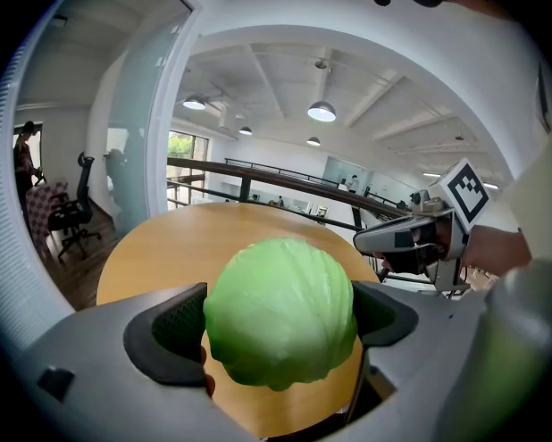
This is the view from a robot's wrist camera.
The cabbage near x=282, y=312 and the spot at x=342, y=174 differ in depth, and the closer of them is the cabbage near x=282, y=312.
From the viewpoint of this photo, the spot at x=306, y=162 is six hundred twenty-six centimetres away.
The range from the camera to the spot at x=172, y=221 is fifty-one centimetres.
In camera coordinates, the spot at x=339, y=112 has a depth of four hundred four centimetres.
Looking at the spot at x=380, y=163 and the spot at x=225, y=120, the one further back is the spot at x=380, y=163.
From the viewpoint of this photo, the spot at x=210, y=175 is six hundred eleven centimetres away.
